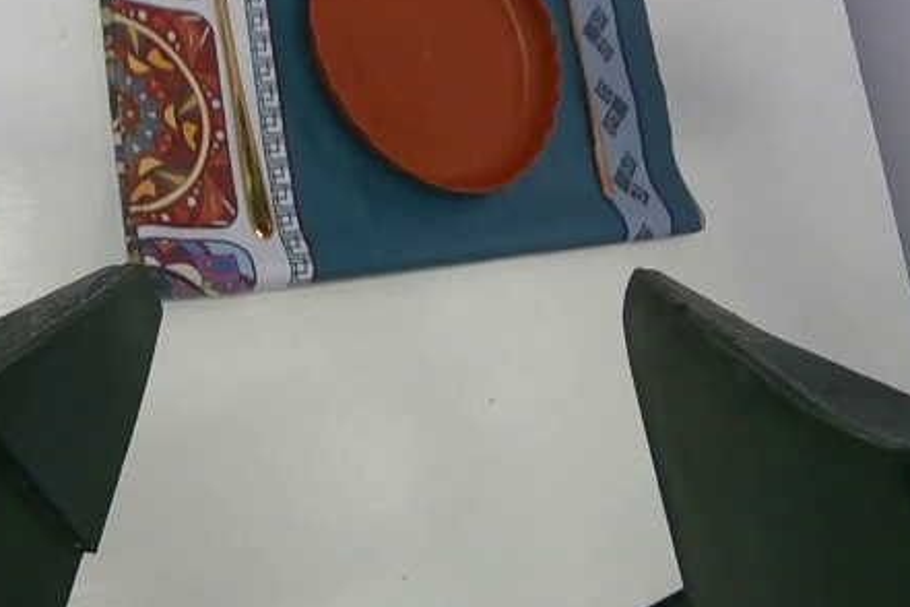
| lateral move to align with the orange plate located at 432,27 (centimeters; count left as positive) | -1.3 |
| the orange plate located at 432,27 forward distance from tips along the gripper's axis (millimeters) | 292 |
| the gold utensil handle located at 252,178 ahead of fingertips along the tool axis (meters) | 0.165 |
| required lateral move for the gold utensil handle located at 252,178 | left |
